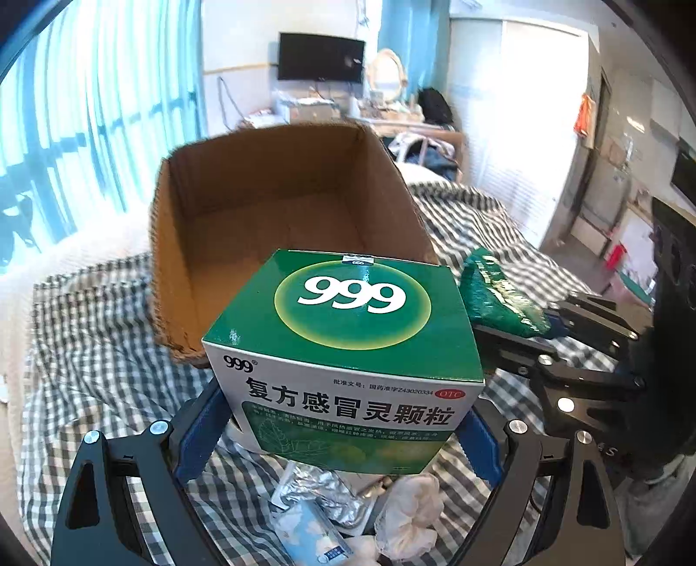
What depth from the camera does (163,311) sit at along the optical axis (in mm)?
190

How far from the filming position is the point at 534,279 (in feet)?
1.03

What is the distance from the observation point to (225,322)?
7.9 centimetres

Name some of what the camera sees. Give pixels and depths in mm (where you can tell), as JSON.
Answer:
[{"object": "open cardboard box", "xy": [283, 209], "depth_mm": 392}, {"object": "foil blister pack", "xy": [322, 487], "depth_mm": 213}, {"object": "blue tissue pack", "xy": [313, 535]}, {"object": "sachet", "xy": [496, 296], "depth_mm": 127}]

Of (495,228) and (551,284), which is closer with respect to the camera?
(551,284)

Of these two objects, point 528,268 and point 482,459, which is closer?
point 482,459

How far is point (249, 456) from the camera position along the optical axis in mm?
232

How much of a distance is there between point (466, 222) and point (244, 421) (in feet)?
1.56

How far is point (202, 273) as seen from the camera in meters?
0.34

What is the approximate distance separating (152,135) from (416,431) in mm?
2309

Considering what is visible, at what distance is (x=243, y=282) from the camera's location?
35.1 cm

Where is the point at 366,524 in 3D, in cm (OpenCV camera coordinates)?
(2.8, 22.1, 19.1)

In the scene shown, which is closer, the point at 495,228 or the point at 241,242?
the point at 241,242

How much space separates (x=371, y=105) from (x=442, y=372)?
2.33 m

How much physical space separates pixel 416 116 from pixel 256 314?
252.2 centimetres

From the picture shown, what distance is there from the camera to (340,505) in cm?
19.9

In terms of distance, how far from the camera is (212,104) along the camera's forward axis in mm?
1418

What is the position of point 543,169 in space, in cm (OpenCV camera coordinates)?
(163.2, -102.4, 147.2)
